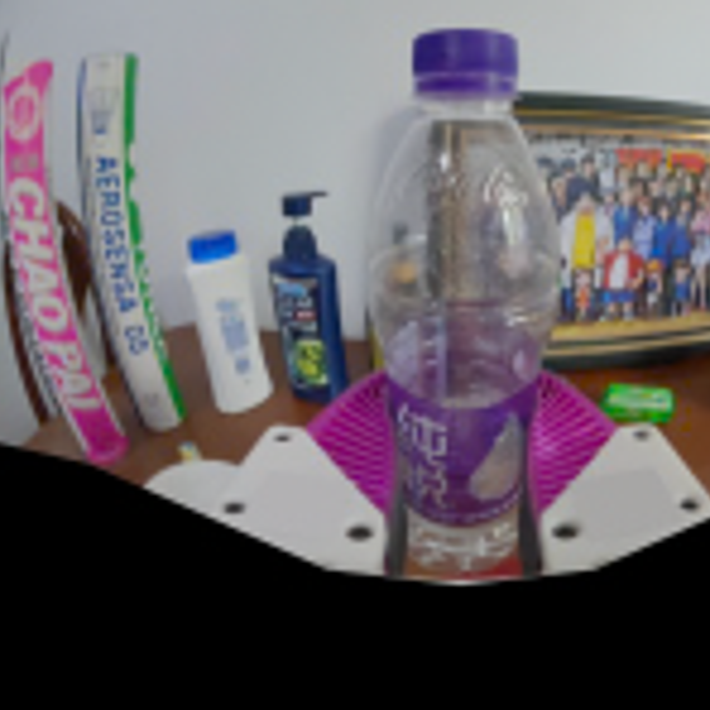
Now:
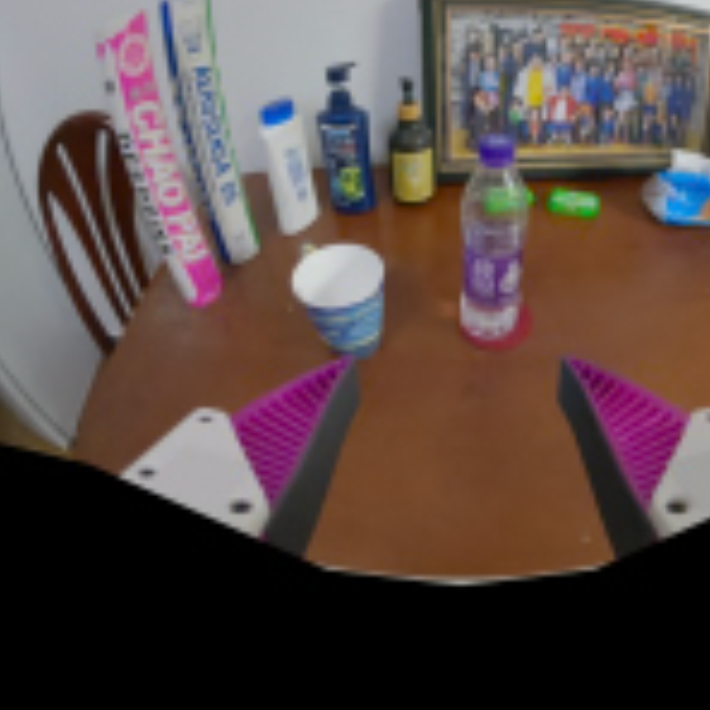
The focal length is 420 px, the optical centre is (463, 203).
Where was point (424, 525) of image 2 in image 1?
out of view
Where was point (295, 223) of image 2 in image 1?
[233, 399]
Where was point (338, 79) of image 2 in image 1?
[297, 212]
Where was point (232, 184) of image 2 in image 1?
[141, 329]
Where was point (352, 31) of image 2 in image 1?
[341, 156]
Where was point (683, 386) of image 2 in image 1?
out of view
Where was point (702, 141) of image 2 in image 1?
out of view
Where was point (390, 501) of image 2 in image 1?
out of view
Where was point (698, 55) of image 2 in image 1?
out of view
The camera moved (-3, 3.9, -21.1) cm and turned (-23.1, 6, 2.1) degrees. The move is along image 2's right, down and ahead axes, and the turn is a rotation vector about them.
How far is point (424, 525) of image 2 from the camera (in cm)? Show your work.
Same point in image 1: out of view, so can't triangulate
Depth by eye ≈ 27.8 cm
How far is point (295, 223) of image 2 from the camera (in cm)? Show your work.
Same point in image 1: (233, 399)
Lens distortion: too large to triangulate
Depth by eye ≈ 61.4 cm
